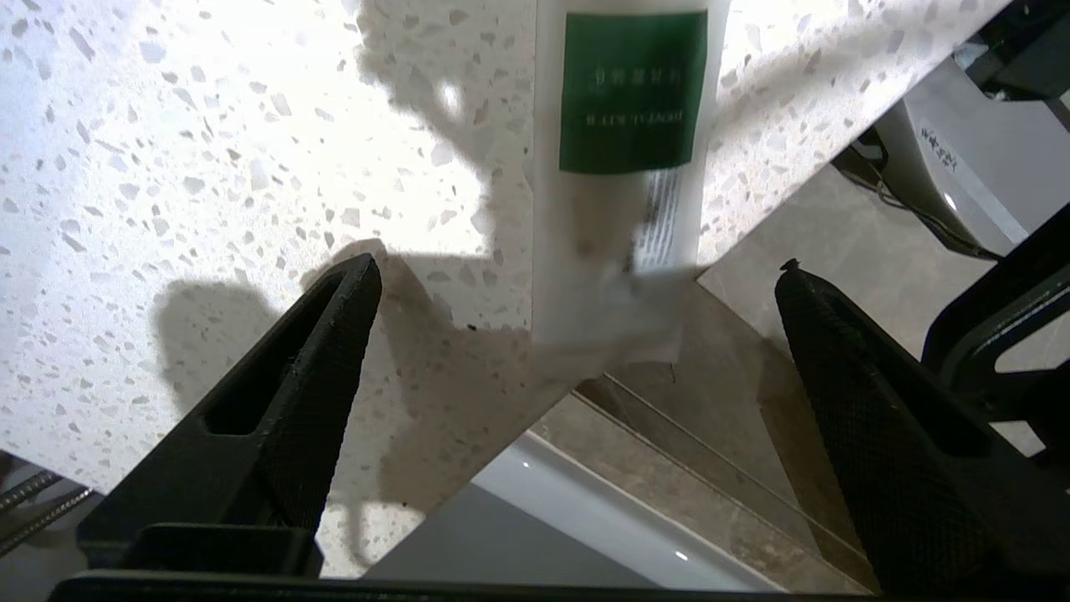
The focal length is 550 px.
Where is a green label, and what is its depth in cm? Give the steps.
Position in the image: (623, 167)
Edge pixels: (563, 90), (701, 94)
Size in the image = √((701 - 563)² + (94 - 90)²) = 138 px
Real size ≈ 2.6 cm
Depth = focal length · real size / size in the image = 550 · 2.6 / 138 = 10.4 cm
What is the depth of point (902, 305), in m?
1.178
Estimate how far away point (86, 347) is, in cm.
15.2
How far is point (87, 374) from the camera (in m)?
0.157
